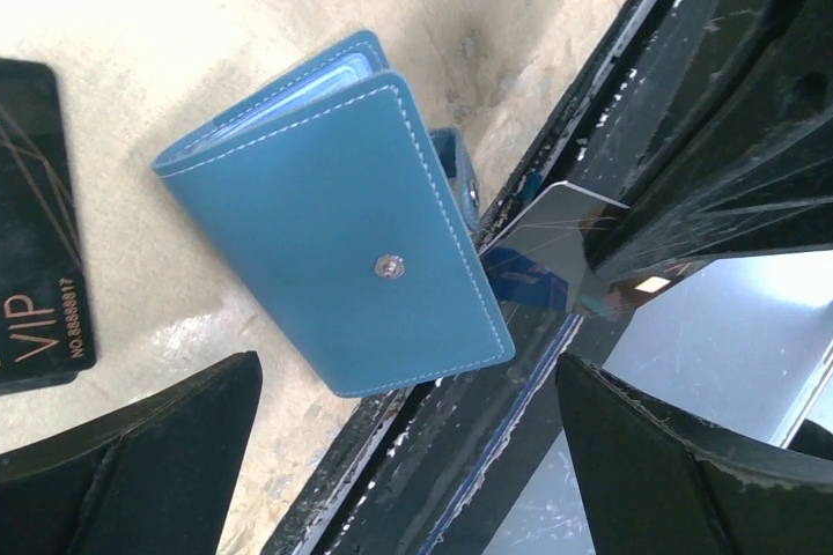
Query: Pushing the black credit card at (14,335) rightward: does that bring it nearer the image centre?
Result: yes
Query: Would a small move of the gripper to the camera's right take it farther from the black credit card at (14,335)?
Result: yes
